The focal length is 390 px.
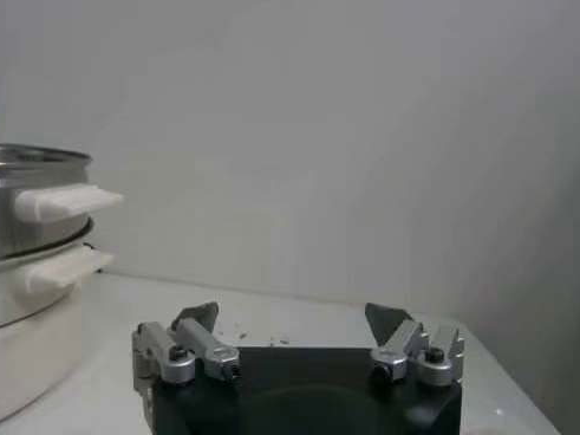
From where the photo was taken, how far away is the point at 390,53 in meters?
0.556

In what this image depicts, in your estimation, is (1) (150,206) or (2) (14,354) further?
(1) (150,206)

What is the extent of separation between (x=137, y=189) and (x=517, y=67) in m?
0.600

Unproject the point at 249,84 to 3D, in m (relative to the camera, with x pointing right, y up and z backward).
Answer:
(-0.062, 0.202, -0.587)

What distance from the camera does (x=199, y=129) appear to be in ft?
1.999

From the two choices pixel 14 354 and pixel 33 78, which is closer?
pixel 14 354

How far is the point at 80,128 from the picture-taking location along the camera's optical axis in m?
0.628

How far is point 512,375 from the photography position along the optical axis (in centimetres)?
65.7

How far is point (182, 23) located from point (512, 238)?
60.0 cm

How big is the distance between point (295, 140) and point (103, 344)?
382 mm

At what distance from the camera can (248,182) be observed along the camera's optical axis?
0.616 metres

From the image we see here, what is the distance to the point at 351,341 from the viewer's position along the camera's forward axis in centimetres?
53.6

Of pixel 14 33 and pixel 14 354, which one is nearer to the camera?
pixel 14 354

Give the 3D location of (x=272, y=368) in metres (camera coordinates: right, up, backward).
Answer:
(-0.007, -0.060, -0.154)

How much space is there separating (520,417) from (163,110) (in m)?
0.625

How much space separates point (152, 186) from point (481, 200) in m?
0.517

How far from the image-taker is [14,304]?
11.59 inches

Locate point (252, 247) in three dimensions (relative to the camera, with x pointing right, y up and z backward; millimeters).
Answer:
(-63, -50, -639)

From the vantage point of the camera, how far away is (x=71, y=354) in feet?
1.222

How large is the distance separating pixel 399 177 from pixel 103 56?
1.652 feet

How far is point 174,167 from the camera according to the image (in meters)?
0.623
